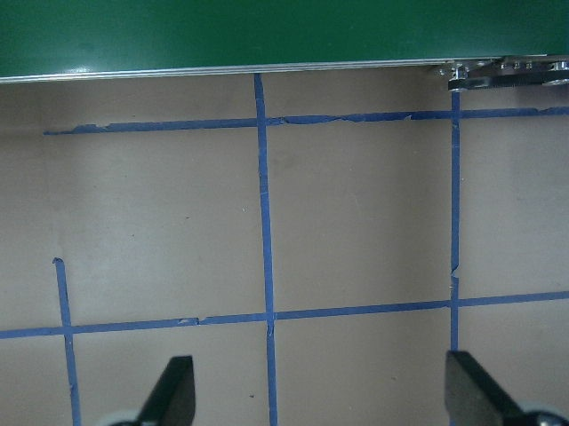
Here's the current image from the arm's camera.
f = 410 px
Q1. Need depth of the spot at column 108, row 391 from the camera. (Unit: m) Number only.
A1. 0.513

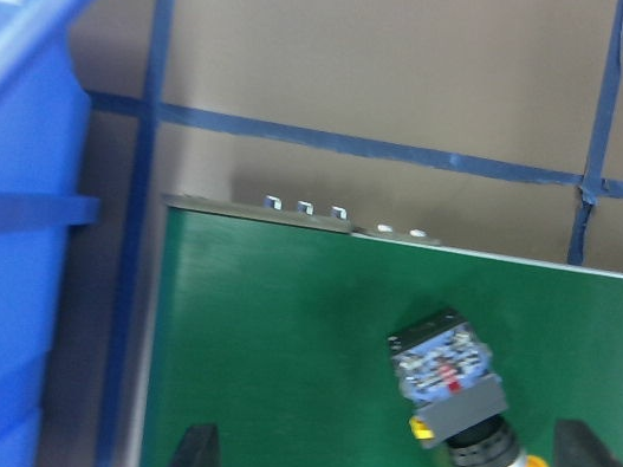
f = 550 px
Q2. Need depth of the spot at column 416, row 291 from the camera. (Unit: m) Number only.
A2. 0.233

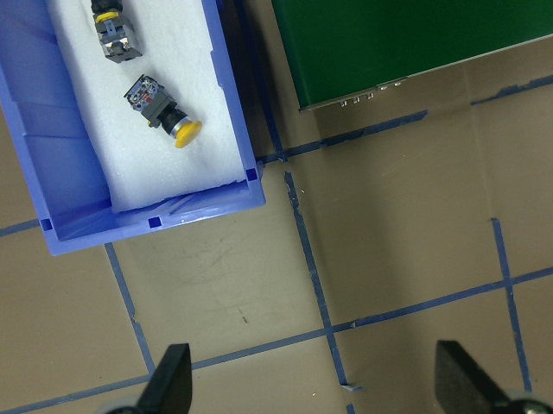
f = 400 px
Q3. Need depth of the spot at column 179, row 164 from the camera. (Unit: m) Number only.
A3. 0.460

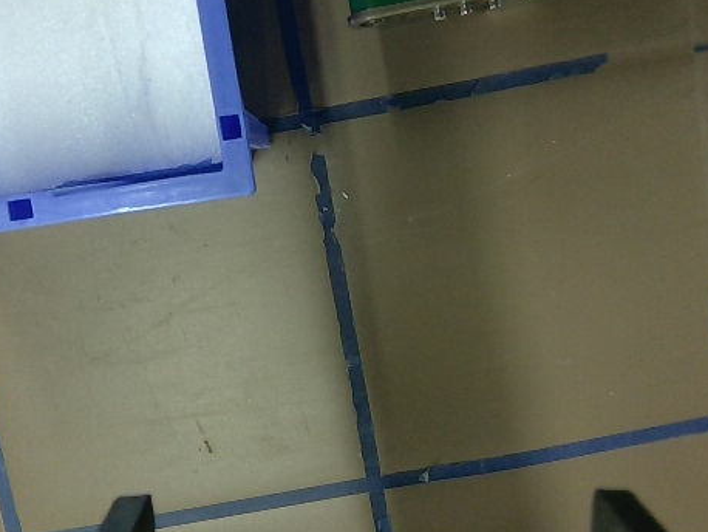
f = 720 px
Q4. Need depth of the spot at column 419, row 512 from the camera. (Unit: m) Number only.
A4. 0.476

